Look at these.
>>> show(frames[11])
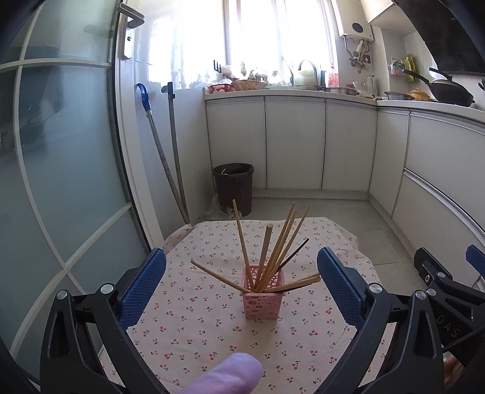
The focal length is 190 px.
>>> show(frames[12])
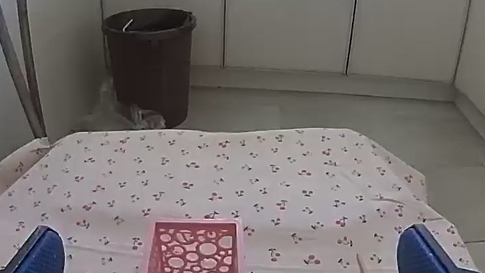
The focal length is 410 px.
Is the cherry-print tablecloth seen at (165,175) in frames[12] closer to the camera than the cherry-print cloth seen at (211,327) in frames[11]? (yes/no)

no

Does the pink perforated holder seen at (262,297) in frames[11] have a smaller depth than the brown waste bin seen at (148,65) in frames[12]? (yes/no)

yes

